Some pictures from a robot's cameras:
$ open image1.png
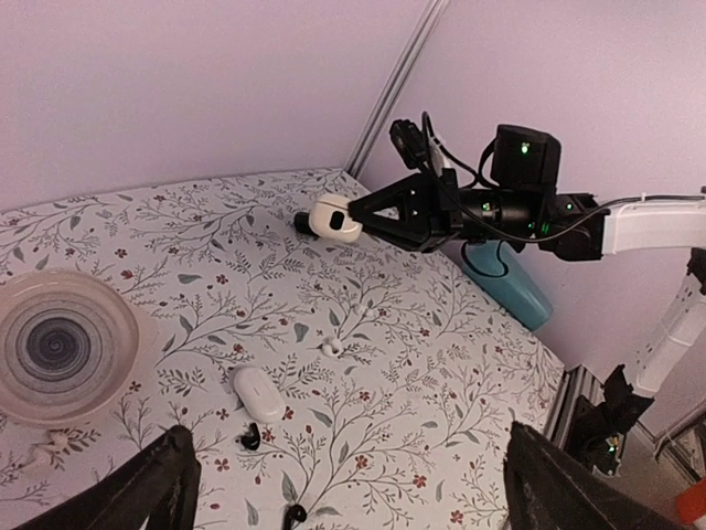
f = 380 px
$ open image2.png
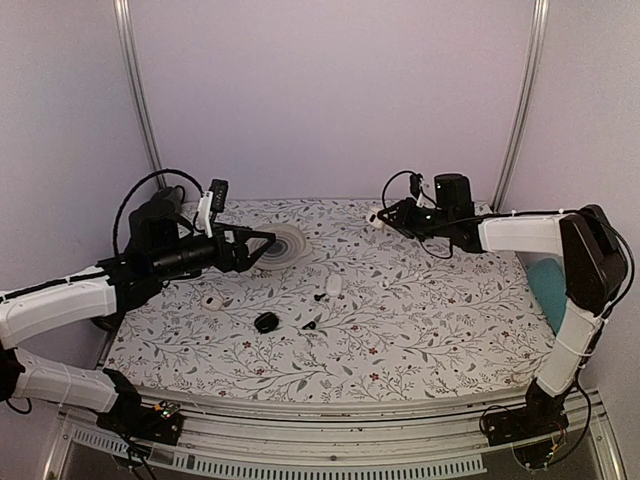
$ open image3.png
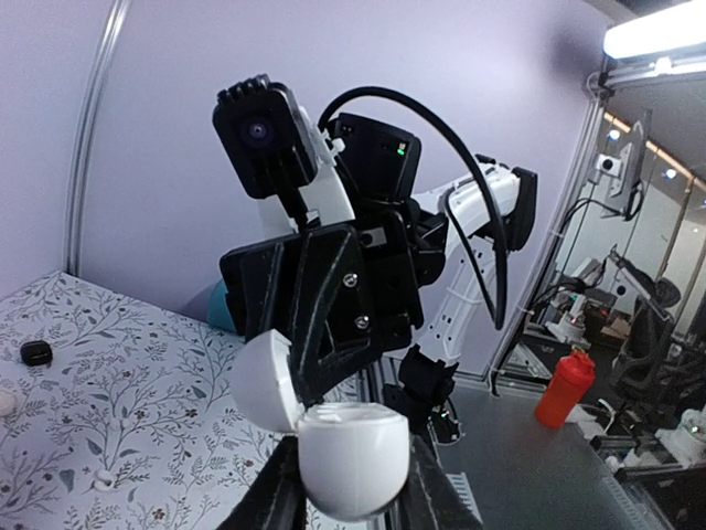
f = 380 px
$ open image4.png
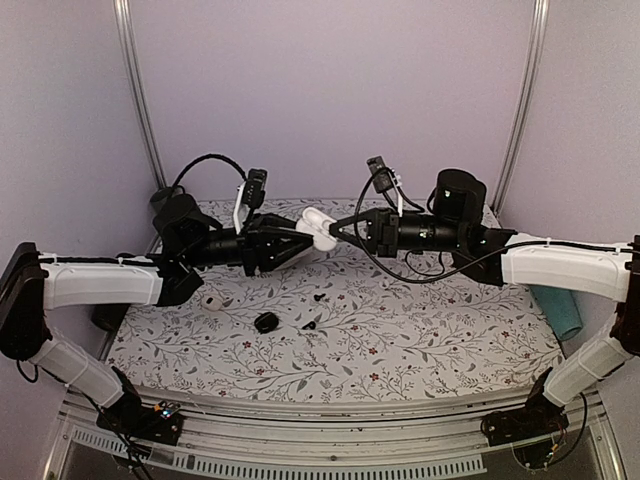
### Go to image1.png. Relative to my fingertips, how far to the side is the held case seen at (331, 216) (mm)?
Laterally, the held case seen at (331, 216) lies away from the gripper tips by 19 millimetres left.

